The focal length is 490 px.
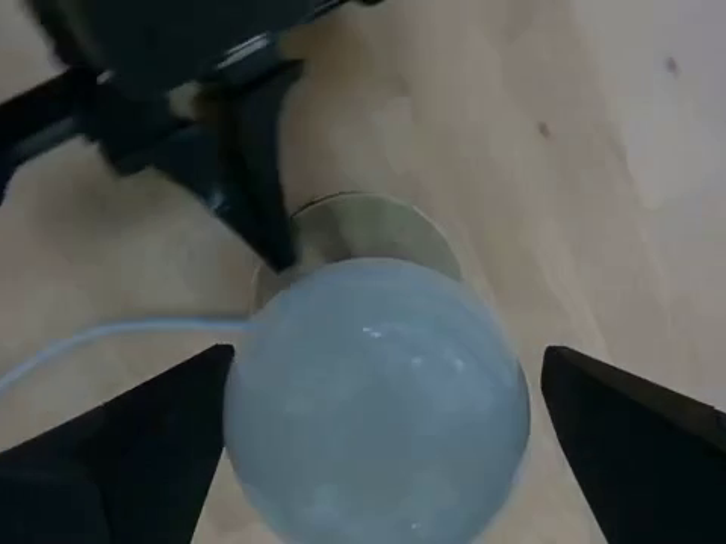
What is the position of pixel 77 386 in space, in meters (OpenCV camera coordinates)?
(-0.131, 0.052, 0.218)

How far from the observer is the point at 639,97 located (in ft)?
0.784

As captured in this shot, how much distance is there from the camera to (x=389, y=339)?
92 millimetres

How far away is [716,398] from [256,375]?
27.0 cm

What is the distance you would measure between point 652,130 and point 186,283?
9.17 inches

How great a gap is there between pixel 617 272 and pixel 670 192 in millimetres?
47

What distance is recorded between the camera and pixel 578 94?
235 millimetres

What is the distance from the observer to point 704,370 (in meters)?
0.260

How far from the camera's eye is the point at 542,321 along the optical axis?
9.63 inches

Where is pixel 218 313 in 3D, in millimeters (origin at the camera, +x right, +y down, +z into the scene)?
(-67, 19, 223)

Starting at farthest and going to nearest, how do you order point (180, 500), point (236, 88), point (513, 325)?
point (513, 325), point (236, 88), point (180, 500)

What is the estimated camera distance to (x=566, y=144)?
0.777 ft

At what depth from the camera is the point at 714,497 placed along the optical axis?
2.54 inches

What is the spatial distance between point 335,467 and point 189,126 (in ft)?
0.340

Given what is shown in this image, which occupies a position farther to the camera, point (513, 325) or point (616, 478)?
point (513, 325)

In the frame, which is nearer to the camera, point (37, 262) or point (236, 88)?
point (236, 88)

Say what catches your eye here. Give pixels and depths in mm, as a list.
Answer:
- lightbulb (375, 384): 91 mm

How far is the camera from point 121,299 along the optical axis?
0.217 meters
